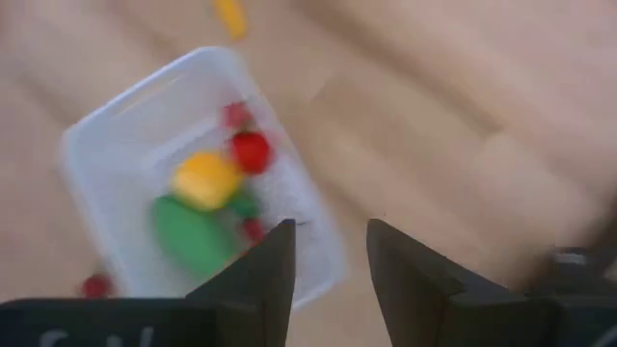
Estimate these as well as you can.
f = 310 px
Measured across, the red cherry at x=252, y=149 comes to 3.6 centimeters.
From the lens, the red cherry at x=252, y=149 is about 29.5 centimeters away.
